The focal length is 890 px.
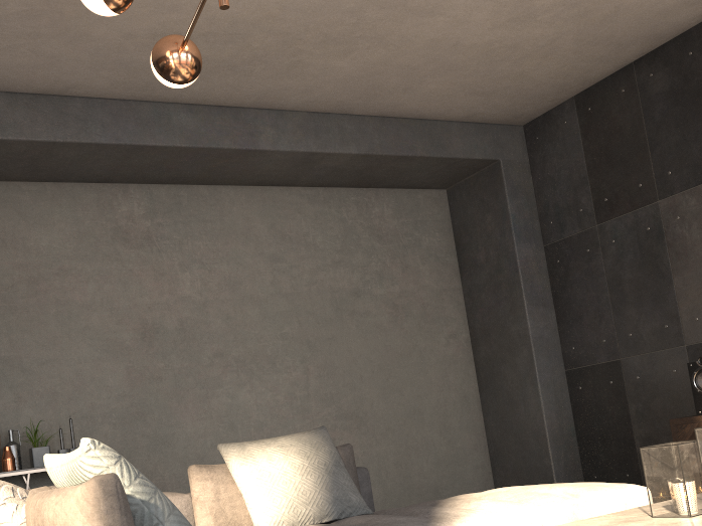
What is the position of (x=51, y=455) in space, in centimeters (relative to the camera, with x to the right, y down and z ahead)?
(-82, 53, 238)

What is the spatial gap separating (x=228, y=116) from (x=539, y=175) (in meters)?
2.64

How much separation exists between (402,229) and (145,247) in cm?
225

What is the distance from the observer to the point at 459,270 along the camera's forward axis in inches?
305

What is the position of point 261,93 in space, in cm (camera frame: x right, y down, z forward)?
(-59, -111, 601)

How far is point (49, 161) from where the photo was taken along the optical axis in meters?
5.77

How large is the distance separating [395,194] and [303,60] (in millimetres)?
2173

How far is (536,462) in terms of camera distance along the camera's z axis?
6.92 metres

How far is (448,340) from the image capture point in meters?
7.50

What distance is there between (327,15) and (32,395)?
9.91ft

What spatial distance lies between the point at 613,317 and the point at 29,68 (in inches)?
170

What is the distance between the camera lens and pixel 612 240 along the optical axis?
664cm

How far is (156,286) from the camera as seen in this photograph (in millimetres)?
6331

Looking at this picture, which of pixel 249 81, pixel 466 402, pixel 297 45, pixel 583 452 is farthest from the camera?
pixel 466 402

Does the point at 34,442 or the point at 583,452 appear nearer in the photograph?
the point at 34,442

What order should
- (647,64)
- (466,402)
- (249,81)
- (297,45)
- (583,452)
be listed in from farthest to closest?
(466,402) > (583,452) > (647,64) > (249,81) > (297,45)

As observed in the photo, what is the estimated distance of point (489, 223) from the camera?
7.39 meters

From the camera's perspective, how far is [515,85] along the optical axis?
6.61 metres

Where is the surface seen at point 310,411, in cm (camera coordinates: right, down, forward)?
(-31, 113, 668)

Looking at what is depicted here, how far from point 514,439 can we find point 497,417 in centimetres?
26

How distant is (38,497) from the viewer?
87.3 inches

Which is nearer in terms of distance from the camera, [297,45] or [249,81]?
[297,45]

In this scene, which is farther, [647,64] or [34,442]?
[647,64]
